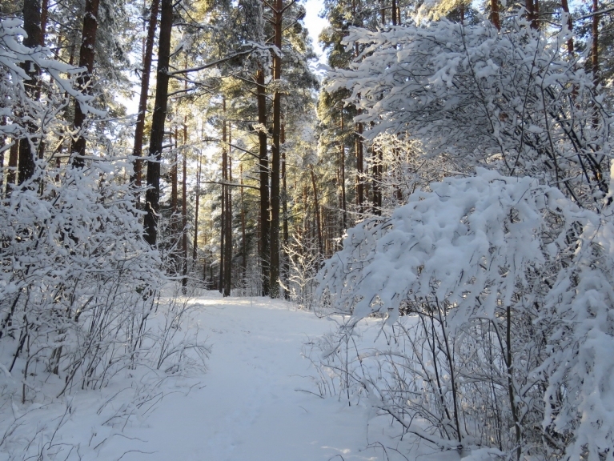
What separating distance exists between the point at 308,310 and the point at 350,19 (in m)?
10.6

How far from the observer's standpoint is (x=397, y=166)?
8.88 m

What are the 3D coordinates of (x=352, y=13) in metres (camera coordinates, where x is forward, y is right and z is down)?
(13.45, 1.67, -7.96)

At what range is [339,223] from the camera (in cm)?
2614

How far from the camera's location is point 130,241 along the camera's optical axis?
3.52 m

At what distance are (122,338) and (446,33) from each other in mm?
4578

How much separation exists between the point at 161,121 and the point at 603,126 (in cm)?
710

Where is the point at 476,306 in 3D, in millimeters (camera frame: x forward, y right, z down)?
(2111, 976, 435)

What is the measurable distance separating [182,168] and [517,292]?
64.1 ft

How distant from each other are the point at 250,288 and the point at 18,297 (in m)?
18.9

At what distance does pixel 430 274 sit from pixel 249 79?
36.7 ft

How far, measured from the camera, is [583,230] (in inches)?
61.6

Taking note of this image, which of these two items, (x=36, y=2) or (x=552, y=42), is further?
(x=36, y=2)

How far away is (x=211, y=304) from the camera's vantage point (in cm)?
962

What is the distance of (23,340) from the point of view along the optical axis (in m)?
3.15

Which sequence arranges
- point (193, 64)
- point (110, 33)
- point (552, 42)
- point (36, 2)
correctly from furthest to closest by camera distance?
point (193, 64) → point (110, 33) → point (36, 2) → point (552, 42)

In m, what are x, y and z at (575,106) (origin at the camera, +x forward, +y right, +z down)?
(2.55, 1.86, -0.86)

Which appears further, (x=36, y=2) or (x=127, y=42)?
(x=127, y=42)

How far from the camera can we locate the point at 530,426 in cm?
227

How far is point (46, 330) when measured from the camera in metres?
3.14

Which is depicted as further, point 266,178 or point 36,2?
point 266,178

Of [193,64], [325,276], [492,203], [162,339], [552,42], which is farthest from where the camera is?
[193,64]

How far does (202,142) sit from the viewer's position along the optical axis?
9.82 m
